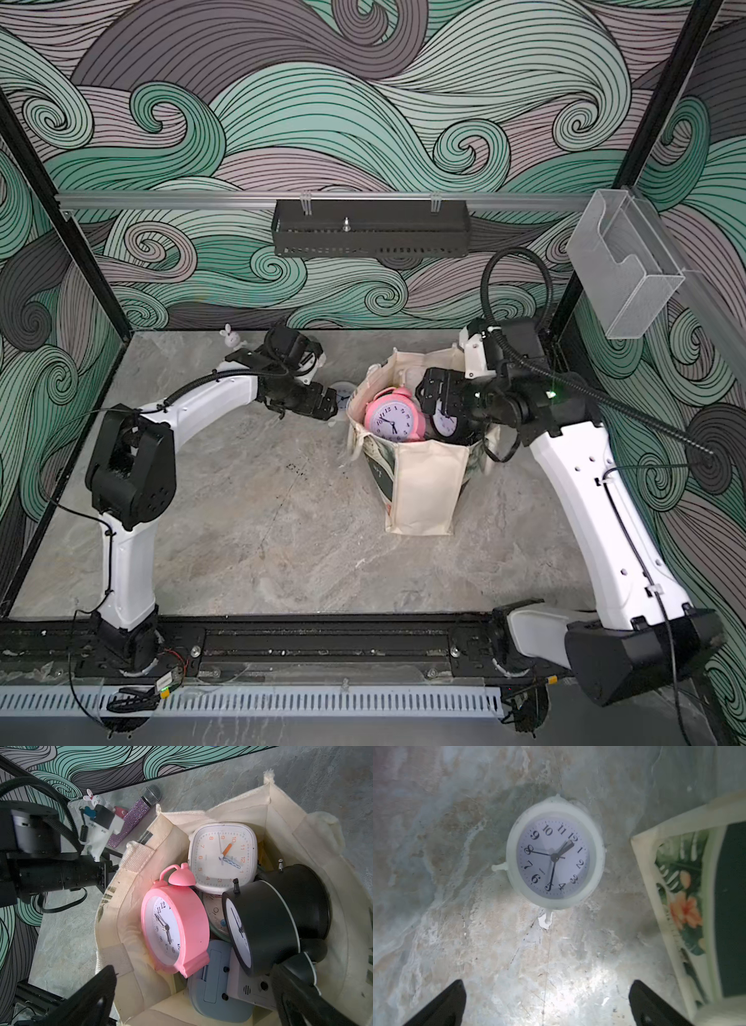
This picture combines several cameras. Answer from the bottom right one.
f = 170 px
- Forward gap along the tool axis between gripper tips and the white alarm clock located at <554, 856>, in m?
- 0.085 meters.
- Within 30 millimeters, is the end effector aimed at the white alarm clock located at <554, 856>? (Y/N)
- N.
